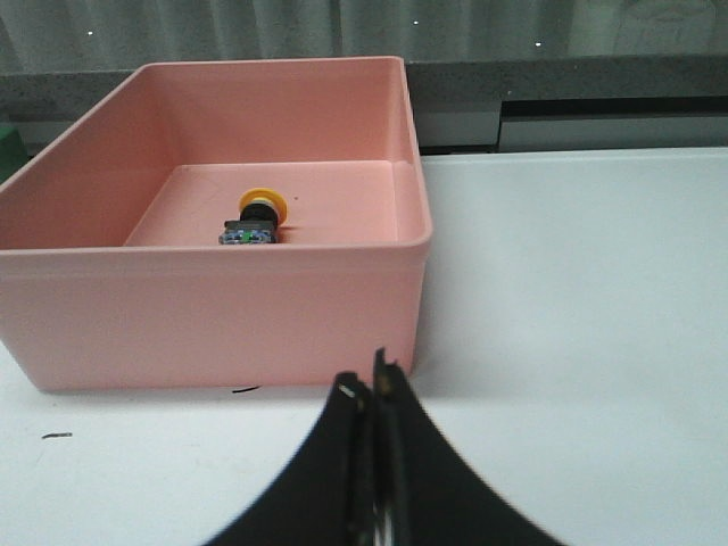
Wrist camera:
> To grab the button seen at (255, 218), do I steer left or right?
I'm going with left.
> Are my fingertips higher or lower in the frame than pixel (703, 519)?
The fingertips are higher in the frame.
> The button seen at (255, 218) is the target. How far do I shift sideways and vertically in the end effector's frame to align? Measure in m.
To line the gripper up with the button seen at (255, 218) in its own frame, it should move 0.084 m left and 0.048 m down.
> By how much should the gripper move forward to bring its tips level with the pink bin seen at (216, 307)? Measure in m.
The pink bin seen at (216, 307) is 0.157 m ahead.
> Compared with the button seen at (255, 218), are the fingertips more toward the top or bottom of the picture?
The fingertips are nearer the bottom of the picture than the button seen at (255, 218).
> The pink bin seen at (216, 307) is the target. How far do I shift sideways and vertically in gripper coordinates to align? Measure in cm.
To center the pink bin seen at (216, 307) on the tool axis, the gripper moves 7.6 cm left and 5.1 cm down.
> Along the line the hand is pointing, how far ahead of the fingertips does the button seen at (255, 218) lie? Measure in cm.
About 30.7 cm.
